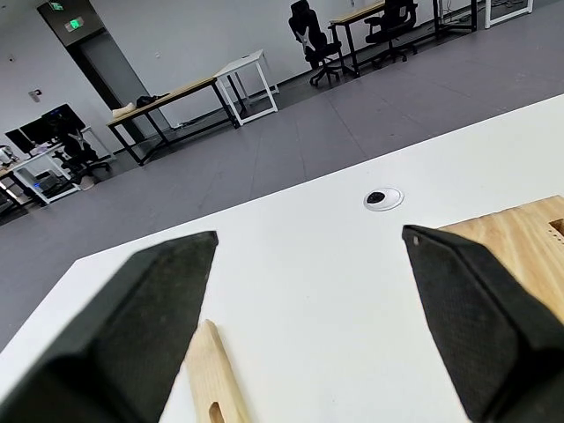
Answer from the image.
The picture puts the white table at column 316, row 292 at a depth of 32.5 centimeters.
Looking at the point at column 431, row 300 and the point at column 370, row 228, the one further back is the point at column 370, row 228.
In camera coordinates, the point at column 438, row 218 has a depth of 35.3 centimeters.
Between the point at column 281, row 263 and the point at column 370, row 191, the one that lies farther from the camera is the point at column 370, row 191.
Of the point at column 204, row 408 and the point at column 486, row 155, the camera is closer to the point at column 204, row 408.
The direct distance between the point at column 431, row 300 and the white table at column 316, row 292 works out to 25.2 centimeters.
